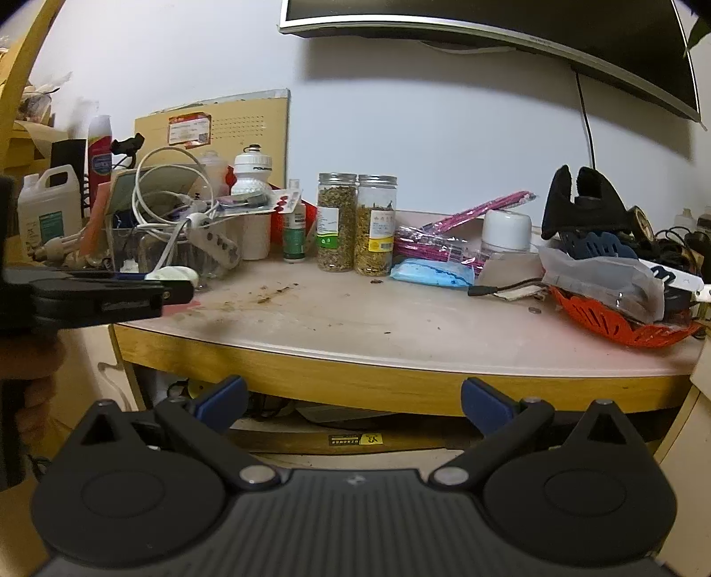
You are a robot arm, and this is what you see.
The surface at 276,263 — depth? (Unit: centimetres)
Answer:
52.8cm
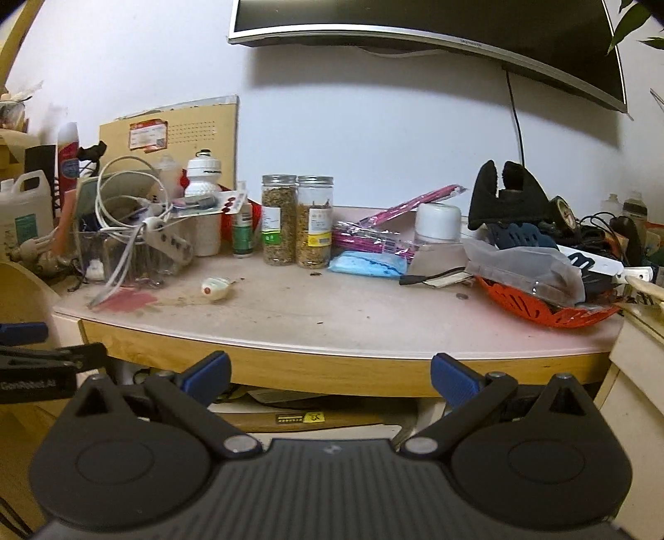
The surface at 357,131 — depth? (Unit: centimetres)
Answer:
57.8cm
